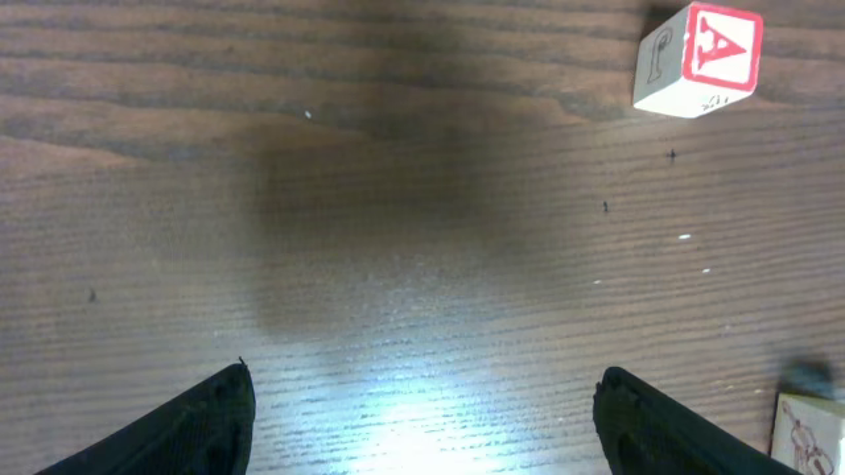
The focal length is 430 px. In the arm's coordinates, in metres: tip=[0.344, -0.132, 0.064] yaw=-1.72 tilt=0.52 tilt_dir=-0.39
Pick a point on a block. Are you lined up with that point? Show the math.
Block: at (700, 52)
Where the gripper would land: (397, 332)
Gap right in the picture ≈ 0.105 m
Gap up in the picture ≈ 0.105 m
Picture right, in the arm's axes = (cos(yaw), sin(yaw)) = (cos(-1.72), sin(-1.72)) = (-0.149, -0.989)
Picture up, in the arm's axes = (-sin(yaw), cos(yaw)) = (0.989, -0.149)
Move = gap right * picture right + gap up * picture up = 0.105 * (-0.149, -0.989) + 0.105 * (0.989, -0.149) = (0.088, -0.119) m
Target = tip + move = (0.344, -0.132) + (0.088, -0.119) = (0.432, -0.251) m
Length of the move = sqrt(0.088^2 + (-0.119)^2) = 0.148 m
Lined up (within 0.02 m)? 0.148 >= 0.02, so no
